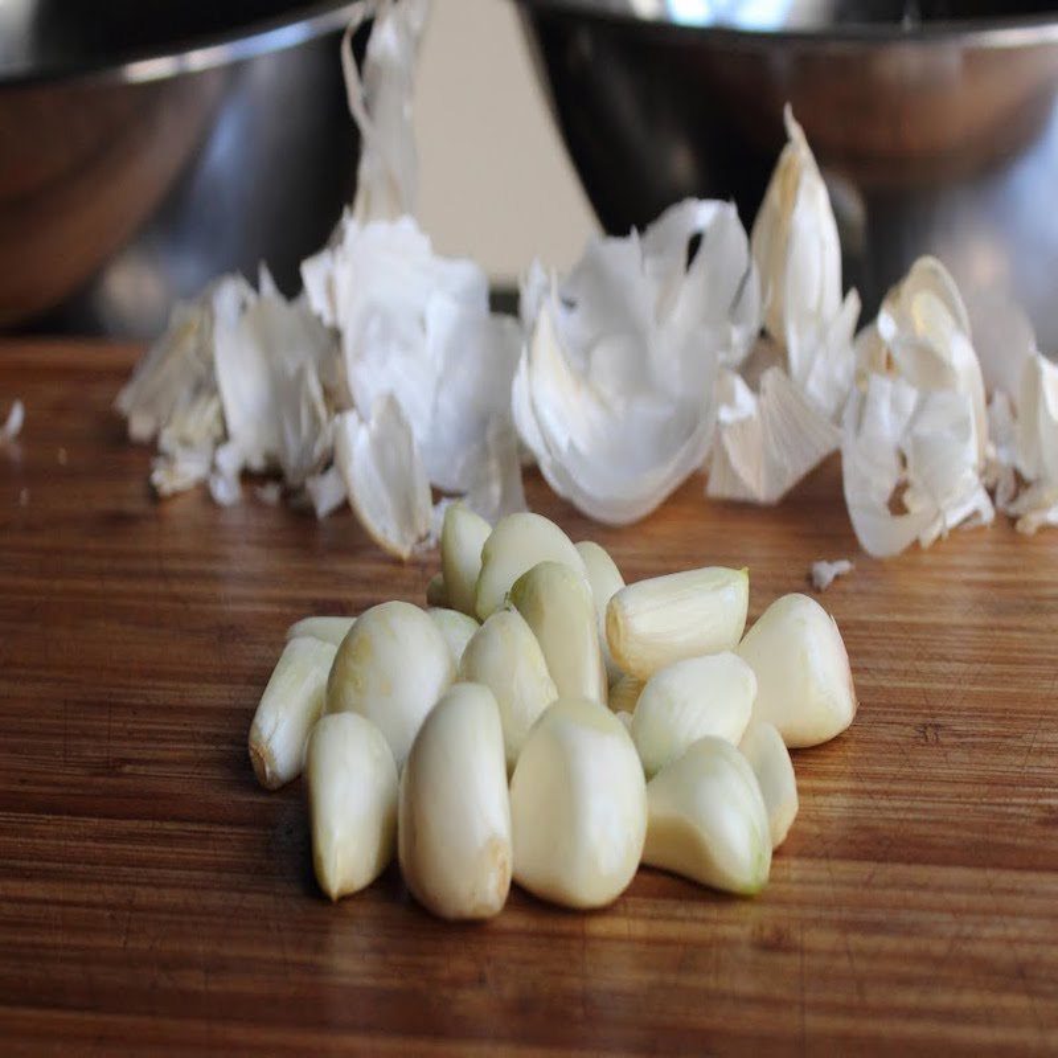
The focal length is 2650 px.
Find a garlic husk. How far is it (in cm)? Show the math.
Location: (634, 359)
Edge pixels: (568, 499), (710, 203)
Size in the image = √((710 - 568)² + (499 - 203)²) = 328 px
Actual size ≈ 5.8 cm
Distance from the camera = focal length × actual size / size in the image = 2650 × 5.8 / 328 = 46.9 cm
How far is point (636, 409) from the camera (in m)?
0.47
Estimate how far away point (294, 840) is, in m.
0.36
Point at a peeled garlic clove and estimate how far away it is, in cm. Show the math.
Location: (456, 808)
Edge pixels: (454, 917), (459, 684)
Size in the image = √((459 - 454)² + (917 - 684)²) = 233 px
Actual size ≈ 3.0 cm
Distance from the camera = focal length × actual size / size in the image = 2650 × 3.0 / 233 = 34.1 cm
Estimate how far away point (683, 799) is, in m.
0.35
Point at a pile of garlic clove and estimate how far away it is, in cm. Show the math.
Location: (552, 726)
Edge pixels: (250, 747), (853, 705)
Size in the image = √((853 - 250)² + (747 - 705)²) = 604 px
Actual size ≈ 8.2 cm
Distance from the camera = focal length × actual size / size in the image = 2650 × 8.2 / 604 = 36.0 cm
